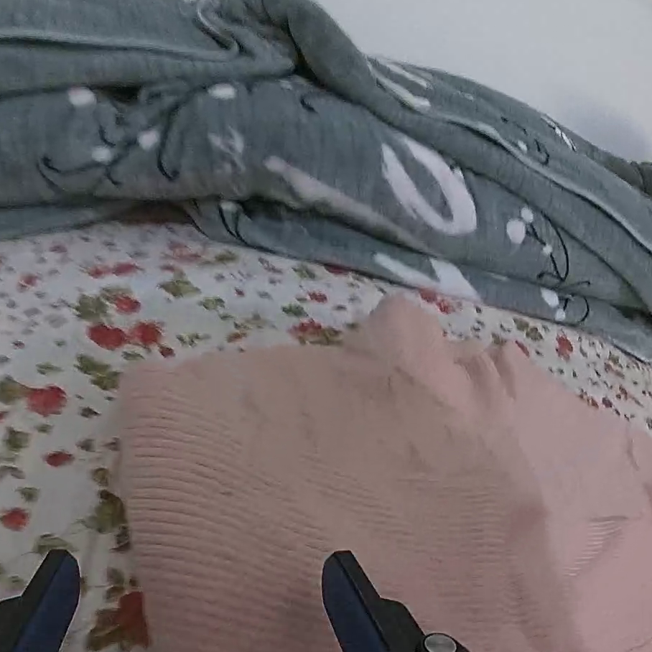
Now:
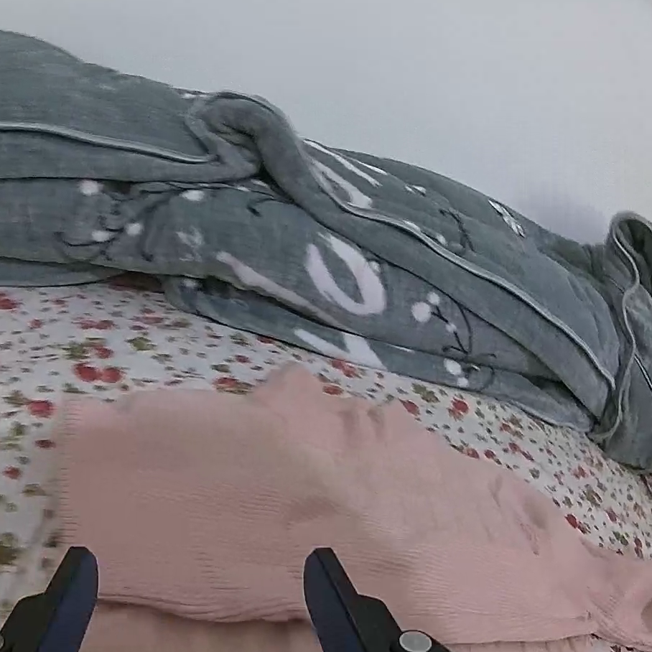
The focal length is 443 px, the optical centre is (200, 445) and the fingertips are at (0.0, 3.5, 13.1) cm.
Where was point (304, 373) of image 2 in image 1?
[413, 311]
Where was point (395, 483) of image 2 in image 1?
[541, 448]
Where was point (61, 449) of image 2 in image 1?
[85, 455]
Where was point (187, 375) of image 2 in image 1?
[251, 324]
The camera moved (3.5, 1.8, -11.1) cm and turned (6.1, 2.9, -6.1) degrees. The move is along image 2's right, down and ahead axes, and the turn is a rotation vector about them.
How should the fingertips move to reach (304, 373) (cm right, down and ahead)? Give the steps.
Match in image 1: (413, 311)
Lens distortion: too large to triangulate
Estimated depth ~ 34.8 cm
Right of the camera ~ 8.4 cm
Down from the camera ~ -5.8 cm
From the fingertips = (right, down, depth) - fingertips = (8.4, -5.8, 34.8) - (0.0, 3.5, 13.1) = (8.4, -9.3, 21.7) cm
Between the fingers? no
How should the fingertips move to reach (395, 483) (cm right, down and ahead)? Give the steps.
Match in image 1: (541, 448)
Lens distortion: too large to triangulate
Estimated depth ~ 30.7 cm
Right of the camera ~ 14.6 cm
Down from the camera ~ 2.9 cm
From the fingertips = (right, down, depth) - fingertips = (14.6, 2.9, 30.7) - (0.0, 3.5, 13.1) = (14.6, -0.6, 17.6) cm
Between the fingers? no
